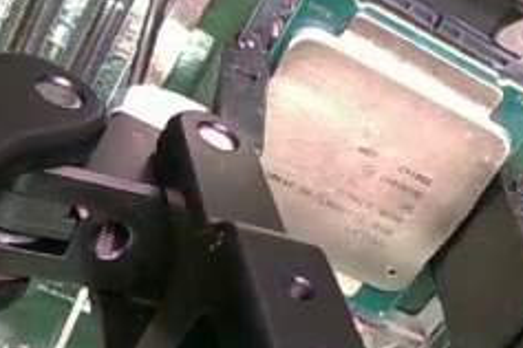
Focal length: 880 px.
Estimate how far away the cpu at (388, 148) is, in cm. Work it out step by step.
Real size: about 4.0 cm
Opposite edges: (271, 80), (476, 200)
Apparent size = sqrt((476 - 271)^2 + (200 - 80)^2) = 238 px
Depth = focal length * real size / apparent size = 880 * 4.0 / 238 = 14.8 cm
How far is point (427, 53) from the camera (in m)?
0.140
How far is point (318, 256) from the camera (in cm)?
9.4
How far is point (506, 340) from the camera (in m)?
0.126
